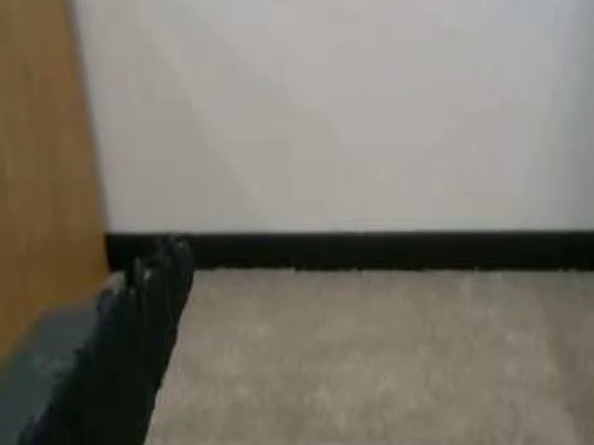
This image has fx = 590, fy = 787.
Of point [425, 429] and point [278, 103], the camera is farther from point [278, 103].
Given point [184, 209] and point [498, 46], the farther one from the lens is point [184, 209].
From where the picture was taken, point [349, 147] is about 35 inches away.
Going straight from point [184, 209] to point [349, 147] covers 11 inches.
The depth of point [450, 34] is 33 inches.
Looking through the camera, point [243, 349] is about 31 inches away.
